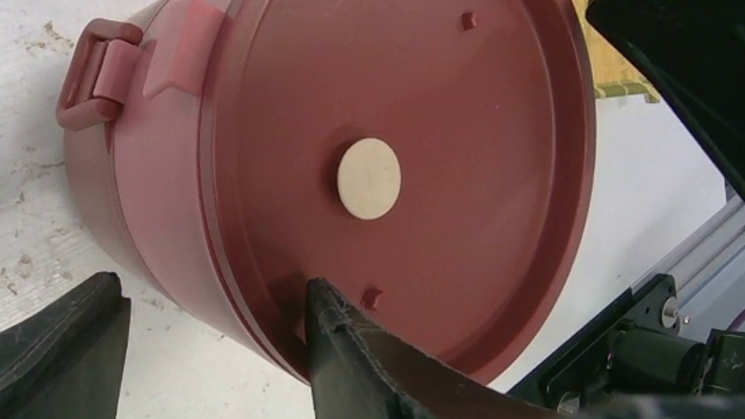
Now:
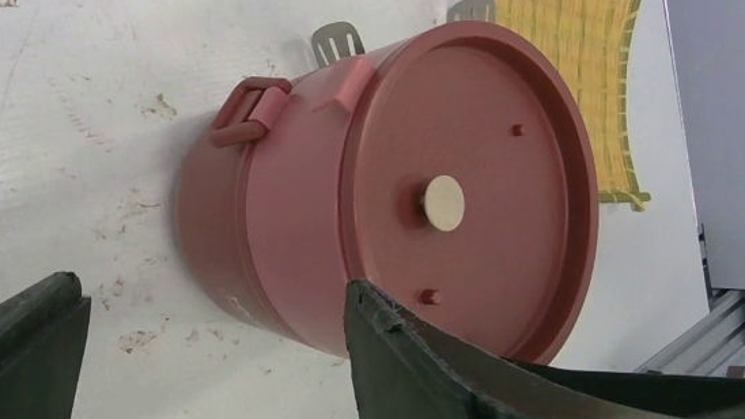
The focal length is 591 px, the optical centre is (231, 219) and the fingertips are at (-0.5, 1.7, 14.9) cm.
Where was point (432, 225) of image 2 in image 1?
[356, 216]
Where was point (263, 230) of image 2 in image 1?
[142, 231]
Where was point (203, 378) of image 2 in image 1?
[143, 355]
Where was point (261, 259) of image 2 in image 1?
[149, 255]
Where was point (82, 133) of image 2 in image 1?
out of view
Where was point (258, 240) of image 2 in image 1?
[140, 238]
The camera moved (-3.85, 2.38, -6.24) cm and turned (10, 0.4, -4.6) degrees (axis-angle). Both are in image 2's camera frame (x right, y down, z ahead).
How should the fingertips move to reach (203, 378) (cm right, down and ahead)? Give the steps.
In image 1: (143, 355)
Lens distortion: small
Corrected for the turn = (143, 355) rotated by (-10, -0.4, 4.6) degrees = (118, 461)
Disparity in x = 118 - 203 = -85 px
Pixels from centre = 118 - 231 = -113 px
Depth = (focal length * move right - pixels from centre * move ahead) / disparity = (591 * (-3.85) - (-113) * (-6.24)) / (-85) = (-2275.35 - 705.12) / (-85) = -2980.47 / (-85) = 35.1 cm
Right of the camera = (x - centre x) * depth / focal length = (203 - 231) * 35.1 / 591 = -1.7 cm
Down from the camera = (y - centre y) * depth / focal length = (378 - 219) * 35.1 / 591 = 9.4 cm
Offset = (right, down, depth) - fingertips = (-1.7, 9.4, 35.1) - (-0.5, 1.7, 14.9) = (-1.2, 7.7, 20.2) cm
Between the fingers? no
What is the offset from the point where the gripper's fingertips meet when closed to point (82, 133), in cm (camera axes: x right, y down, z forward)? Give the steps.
In image 1: out of view, so can't triangulate
Depth: about 32.0 cm
Right of the camera = (x - centre x) * depth / focal length = (82 - 231) * 32.0 / 591 = -8.1 cm
Down from the camera = (y - centre y) * depth / focal length = (133 - 219) * 32.0 / 591 = -4.7 cm
Offset = (right, down, depth) - fingertips = (-8.1, -4.7, 32.0) - (-0.5, 1.7, 14.9) = (-7.6, -6.4, 17.1) cm
Between the fingers? no
